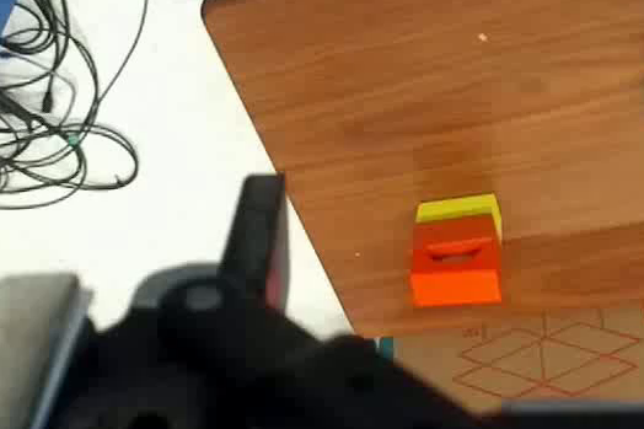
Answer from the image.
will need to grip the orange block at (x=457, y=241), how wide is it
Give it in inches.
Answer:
Somewhere near 2.6 inches.
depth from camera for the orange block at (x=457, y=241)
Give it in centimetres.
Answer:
I'd say 67.9 centimetres.
